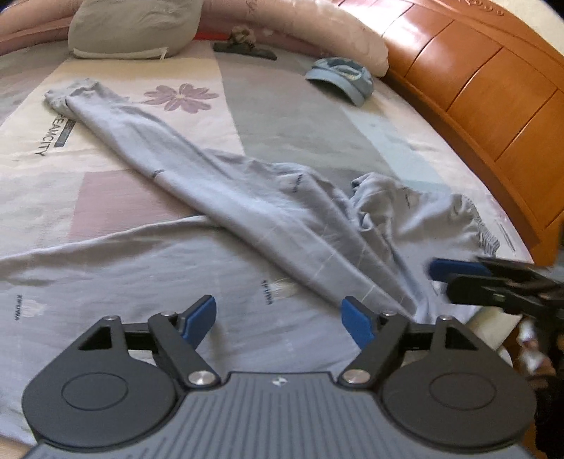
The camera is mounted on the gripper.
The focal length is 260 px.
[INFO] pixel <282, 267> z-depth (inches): 8
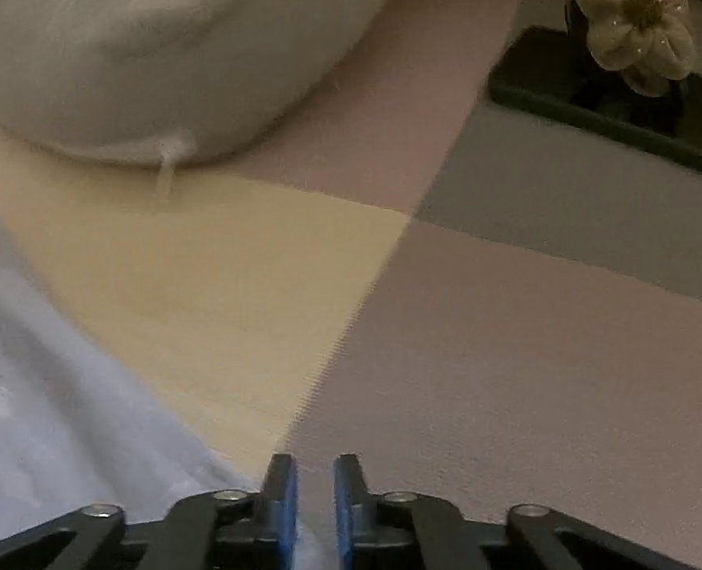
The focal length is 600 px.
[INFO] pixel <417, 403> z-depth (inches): 7
